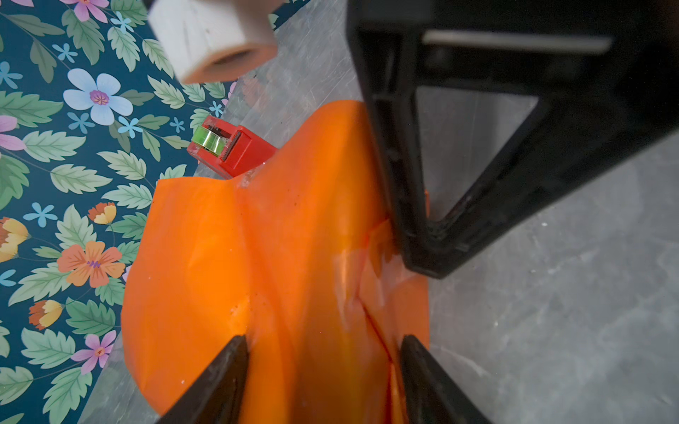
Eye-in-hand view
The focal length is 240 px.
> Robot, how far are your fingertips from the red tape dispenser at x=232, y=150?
I'd put it at 19.9 centimetres.
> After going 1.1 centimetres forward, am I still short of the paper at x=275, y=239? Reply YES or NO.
YES
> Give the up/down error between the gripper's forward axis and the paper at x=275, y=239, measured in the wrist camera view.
Nudge it 3.5 centimetres up.
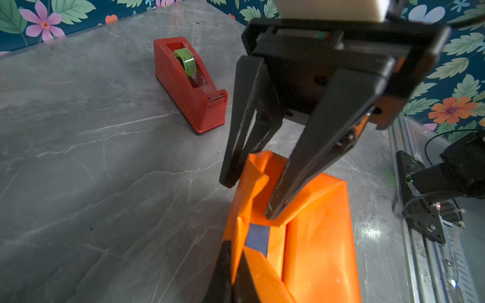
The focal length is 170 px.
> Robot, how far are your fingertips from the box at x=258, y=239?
I'd put it at 1.9 centimetres.
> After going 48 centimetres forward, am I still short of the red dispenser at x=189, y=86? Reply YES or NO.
NO
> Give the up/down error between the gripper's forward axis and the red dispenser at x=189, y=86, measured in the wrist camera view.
Nudge it 5.6 centimetres up.
